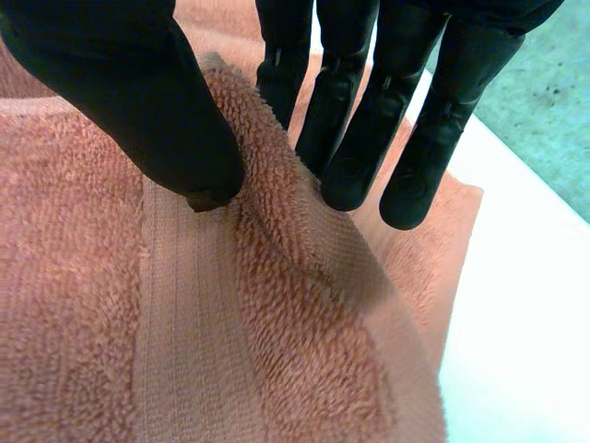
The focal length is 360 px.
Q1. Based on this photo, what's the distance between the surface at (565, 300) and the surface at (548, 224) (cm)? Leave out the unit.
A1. 11

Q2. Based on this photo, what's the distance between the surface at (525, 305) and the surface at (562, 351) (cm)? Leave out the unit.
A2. 3

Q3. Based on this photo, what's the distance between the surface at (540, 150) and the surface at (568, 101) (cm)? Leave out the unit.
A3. 6

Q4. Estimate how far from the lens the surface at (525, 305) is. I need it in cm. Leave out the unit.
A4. 23

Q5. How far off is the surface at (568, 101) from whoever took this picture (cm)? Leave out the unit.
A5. 41

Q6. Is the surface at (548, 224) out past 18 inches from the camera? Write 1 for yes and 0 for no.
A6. 0

